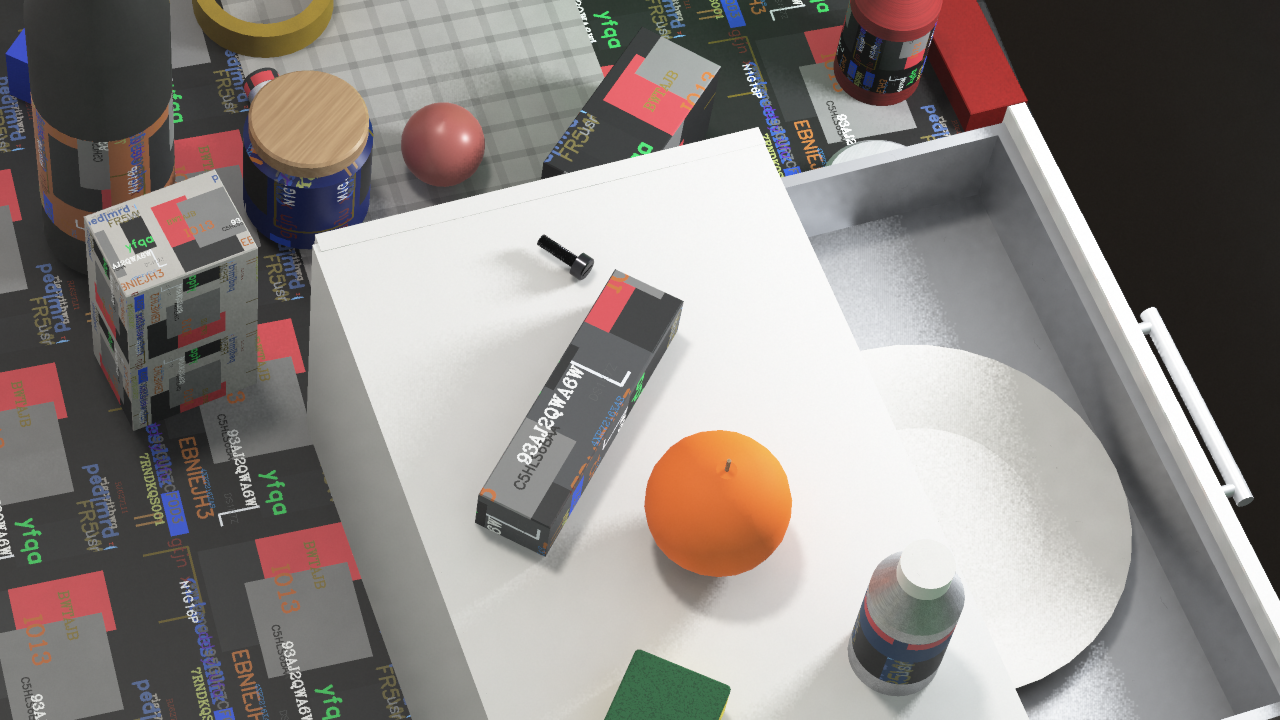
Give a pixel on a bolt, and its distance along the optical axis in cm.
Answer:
(566,256), 191.6 cm

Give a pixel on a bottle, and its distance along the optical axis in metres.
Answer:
(907, 619), 1.731 metres

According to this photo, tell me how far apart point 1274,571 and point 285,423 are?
75.0 cm

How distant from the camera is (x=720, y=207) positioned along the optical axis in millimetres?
1958

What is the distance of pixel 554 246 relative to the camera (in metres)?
1.917

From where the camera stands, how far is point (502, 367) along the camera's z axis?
6.177ft

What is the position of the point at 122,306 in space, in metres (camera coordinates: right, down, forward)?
(-0.314, -0.032, 1.961)

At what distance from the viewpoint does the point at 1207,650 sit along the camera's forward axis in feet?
6.354

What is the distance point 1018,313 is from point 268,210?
49.5cm

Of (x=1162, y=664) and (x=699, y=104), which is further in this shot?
(x=699, y=104)

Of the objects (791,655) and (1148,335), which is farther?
(1148,335)

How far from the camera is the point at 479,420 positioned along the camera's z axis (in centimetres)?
186.2

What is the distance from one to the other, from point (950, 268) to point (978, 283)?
0.067 ft

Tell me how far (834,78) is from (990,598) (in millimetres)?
489

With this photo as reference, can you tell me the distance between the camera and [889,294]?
2.054m

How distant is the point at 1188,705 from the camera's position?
192.2 cm

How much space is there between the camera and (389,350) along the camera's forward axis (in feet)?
6.171

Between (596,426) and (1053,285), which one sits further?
(1053,285)

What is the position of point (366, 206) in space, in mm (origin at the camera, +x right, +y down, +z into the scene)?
(-183, -103, 2164)
